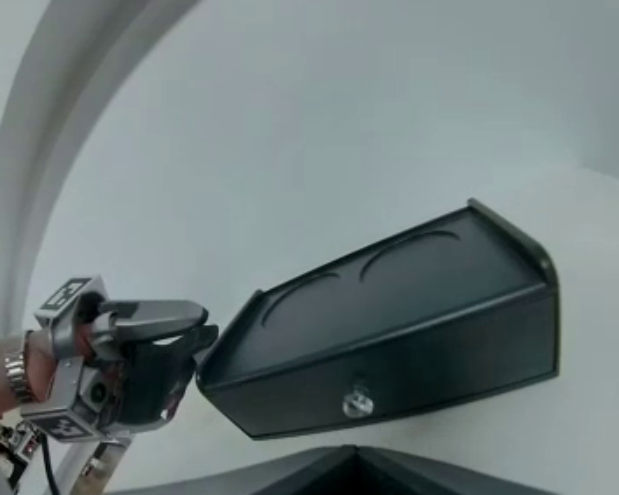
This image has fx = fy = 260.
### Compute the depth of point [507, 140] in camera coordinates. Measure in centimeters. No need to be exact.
37

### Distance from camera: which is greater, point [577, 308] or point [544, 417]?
point [577, 308]

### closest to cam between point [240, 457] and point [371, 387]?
point [371, 387]

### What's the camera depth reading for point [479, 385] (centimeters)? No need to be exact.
12

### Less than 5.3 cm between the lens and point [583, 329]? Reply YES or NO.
NO

